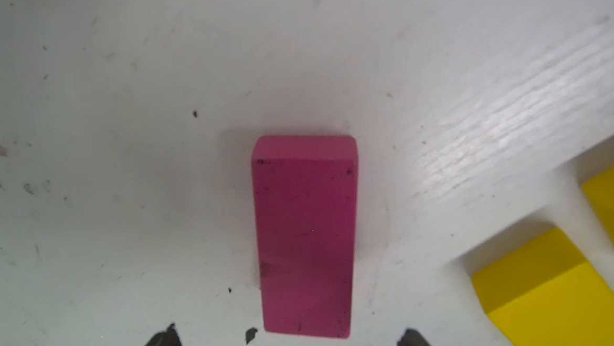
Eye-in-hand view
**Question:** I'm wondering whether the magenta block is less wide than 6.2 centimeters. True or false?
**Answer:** true

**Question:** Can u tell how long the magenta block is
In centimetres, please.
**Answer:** 6.2 centimeters

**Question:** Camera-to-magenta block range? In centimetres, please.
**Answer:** 10.1 centimeters

